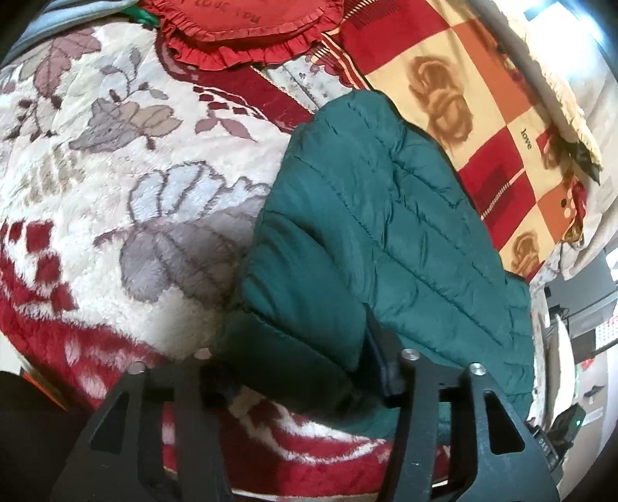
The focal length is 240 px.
In three-dimensional space, how far apart are the dark green quilted puffer jacket @ x=379, y=231 and the spot at x=282, y=118 in cm? Digits only. 28
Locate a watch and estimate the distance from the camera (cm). Not found.
